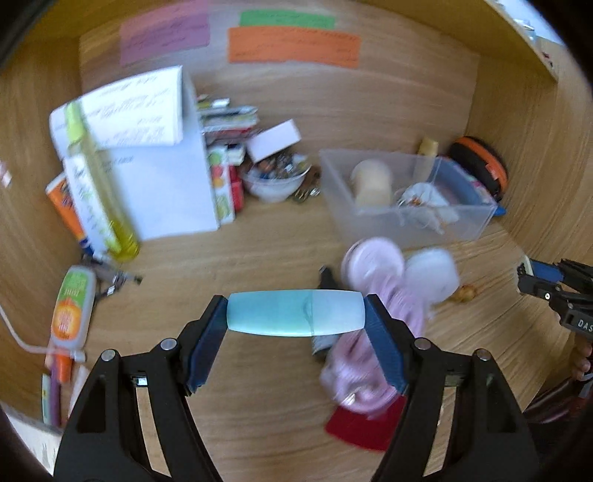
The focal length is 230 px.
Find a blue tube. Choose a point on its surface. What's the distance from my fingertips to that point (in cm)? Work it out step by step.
Where the fingertips would meet: at (296, 300), depth ≈ 13.1 cm
Blue tube: at (295, 313), depth ≈ 10.1 cm
Forward = object depth - fingertip depth = 10.1 - 13.1 = -3.0 cm
Right of the fingertips ≈ 0.0 cm
Down from the fingertips ≈ -0.2 cm
Distance = sqrt(forward^2 + right^2 + down^2) = sqrt((-3.0)^2 + 0.0^2 + (-0.2)^2) = 3.0 cm
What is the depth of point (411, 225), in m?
0.25
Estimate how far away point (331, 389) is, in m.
0.13
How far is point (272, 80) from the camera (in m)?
0.29
